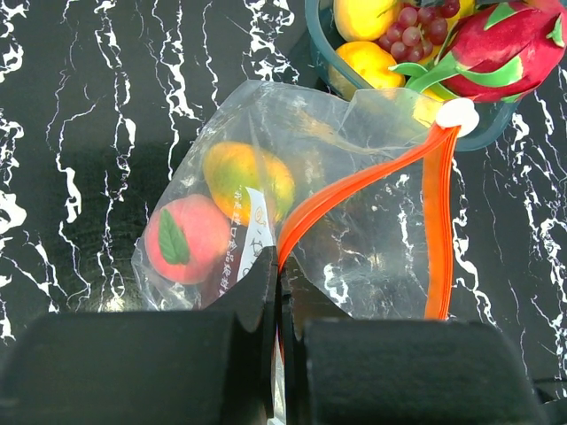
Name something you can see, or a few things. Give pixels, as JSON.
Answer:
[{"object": "white slider", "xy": [456, 113]}, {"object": "red peach", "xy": [186, 241]}, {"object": "orange-green fruit", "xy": [248, 179]}]

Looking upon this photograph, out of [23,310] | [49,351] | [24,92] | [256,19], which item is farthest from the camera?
[256,19]

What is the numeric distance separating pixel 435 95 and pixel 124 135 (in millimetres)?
314

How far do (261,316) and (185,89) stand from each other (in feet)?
1.116

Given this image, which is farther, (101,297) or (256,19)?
(256,19)

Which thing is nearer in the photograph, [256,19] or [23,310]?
[23,310]

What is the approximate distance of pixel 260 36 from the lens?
0.395m

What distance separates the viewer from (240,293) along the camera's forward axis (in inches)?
3.79

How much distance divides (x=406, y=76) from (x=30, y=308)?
423 mm

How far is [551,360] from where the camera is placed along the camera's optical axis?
0.418m

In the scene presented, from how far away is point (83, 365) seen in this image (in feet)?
0.104

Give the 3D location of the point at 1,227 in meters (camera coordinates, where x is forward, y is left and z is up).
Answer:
(0.302, 0.251, -0.010)

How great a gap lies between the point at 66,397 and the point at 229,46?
1.352 feet

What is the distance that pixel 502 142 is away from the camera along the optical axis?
1.498ft

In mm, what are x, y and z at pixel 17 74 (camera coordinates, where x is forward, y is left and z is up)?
(326, 255, 135)

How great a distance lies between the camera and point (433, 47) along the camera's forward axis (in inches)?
13.89

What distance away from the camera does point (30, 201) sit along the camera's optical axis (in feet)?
1.022

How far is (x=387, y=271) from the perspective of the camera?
385mm
